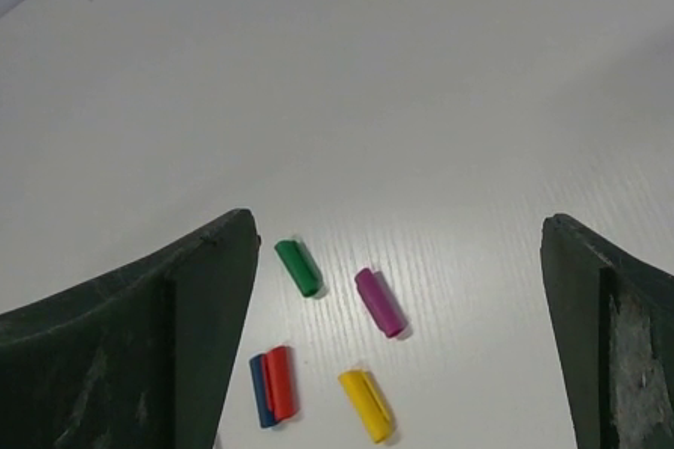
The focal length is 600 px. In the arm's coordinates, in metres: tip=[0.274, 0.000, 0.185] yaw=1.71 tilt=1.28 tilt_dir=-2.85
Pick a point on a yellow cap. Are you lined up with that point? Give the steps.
Yellow cap: pixel (358, 384)
Spot straight below the gripper: (579, 295)
Gap right in the image ≈ -0.124 m
Gap up in the image ≈ -0.042 m
Image right, in the arm's axes = (cos(yaw), sin(yaw)) = (cos(1.71), sin(1.71)) = (-0.139, 0.990)
Image up, in the arm's axes = (-sin(yaw), cos(yaw)) = (-0.990, -0.139)
Move = gap right · image right + gap up · image up = -0.124 · (-0.139, 0.990) + (-0.042) · (-0.990, -0.139) = (0.059, -0.117) m
New position = tip + move = (0.274, 0.000) + (0.059, -0.117) = (0.333, -0.117) m
Length of the move = √(0.059² + (-0.117)²) = 0.131 m
Lined up (within 0.02 m)? 0.131 ≥ 0.02, so no
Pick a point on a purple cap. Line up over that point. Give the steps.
Purple cap: pixel (371, 287)
Spot straight below the gripper: (579, 295)
Gap right in the image ≈ -0.117 m
Gap up in the image ≈ 0.010 m
Image right, in the arm's axes = (cos(yaw), sin(yaw)) = (cos(1.71), sin(1.71)) = (-0.139, 0.990)
Image up, in the arm's axes = (-sin(yaw), cos(yaw)) = (-0.990, -0.139)
Move = gap right · image right + gap up · image up = -0.117 · (-0.139, 0.990) + 0.010 · (-0.990, -0.139) = (0.006, -0.117) m
New position = tip + move = (0.274, 0.000) + (0.006, -0.117) = (0.280, -0.117) m
Length of the move = √(0.006² + (-0.117)²) = 0.117 m
Lined up before moving (within 0.02 m)? 0.117 ≥ 0.02, so no
